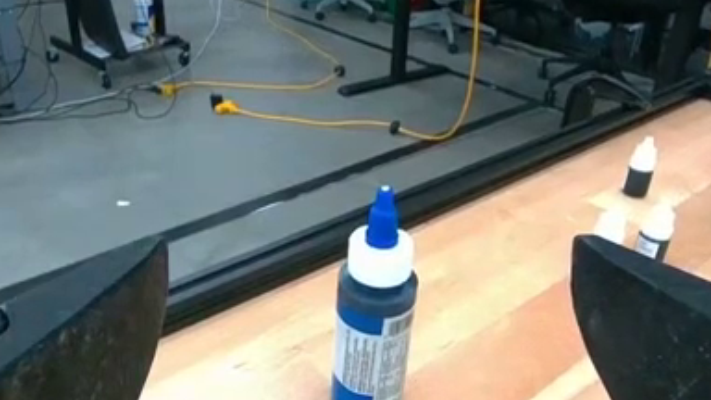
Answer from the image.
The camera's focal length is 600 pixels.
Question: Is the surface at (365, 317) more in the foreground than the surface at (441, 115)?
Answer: Yes

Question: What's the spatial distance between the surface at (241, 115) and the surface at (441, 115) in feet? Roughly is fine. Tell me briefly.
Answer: It comes to 3 feet.

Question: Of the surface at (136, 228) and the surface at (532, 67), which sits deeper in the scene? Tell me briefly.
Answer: The surface at (532, 67) is deeper.

